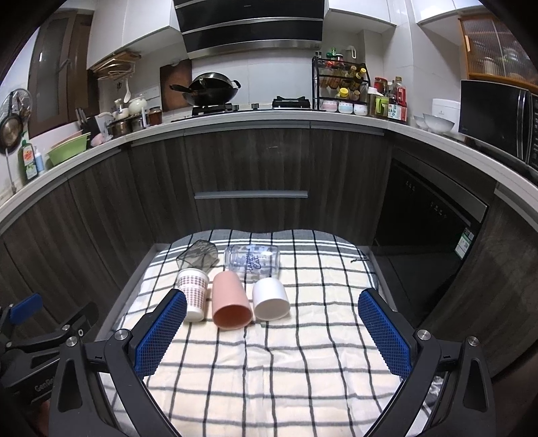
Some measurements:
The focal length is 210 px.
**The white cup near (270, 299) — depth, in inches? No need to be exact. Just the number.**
14

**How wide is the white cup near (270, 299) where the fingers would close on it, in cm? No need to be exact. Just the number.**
6

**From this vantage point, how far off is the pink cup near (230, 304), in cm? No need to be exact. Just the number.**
33

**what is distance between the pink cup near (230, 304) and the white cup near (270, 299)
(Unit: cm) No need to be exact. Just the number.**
7

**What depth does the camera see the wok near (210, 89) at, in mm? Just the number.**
860

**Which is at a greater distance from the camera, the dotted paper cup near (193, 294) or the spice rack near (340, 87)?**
spice rack

